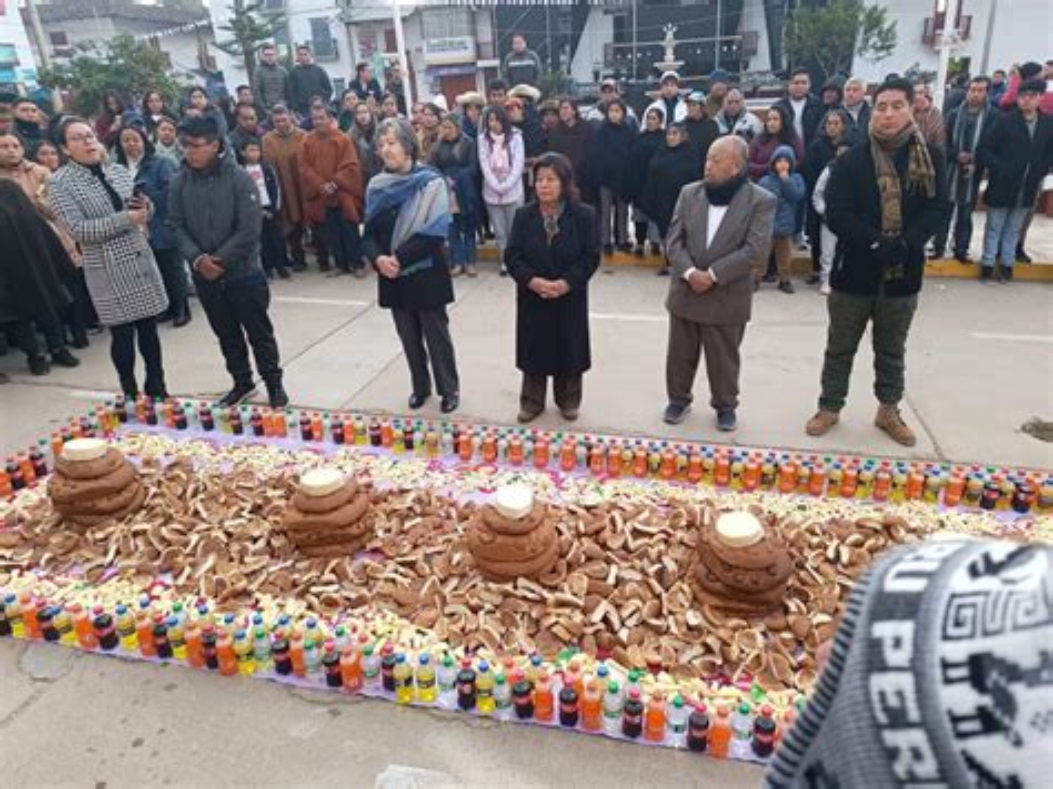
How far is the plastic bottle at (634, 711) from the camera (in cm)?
242.8
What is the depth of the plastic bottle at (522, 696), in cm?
251.8
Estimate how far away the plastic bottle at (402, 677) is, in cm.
262.9
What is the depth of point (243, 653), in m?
2.781
